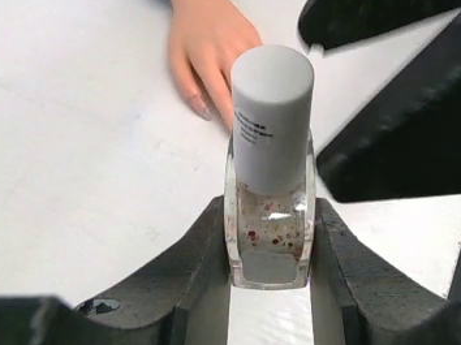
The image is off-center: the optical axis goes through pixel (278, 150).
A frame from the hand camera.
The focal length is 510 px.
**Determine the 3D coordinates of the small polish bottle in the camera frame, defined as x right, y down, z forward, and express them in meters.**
-0.002, 0.003, 0.104

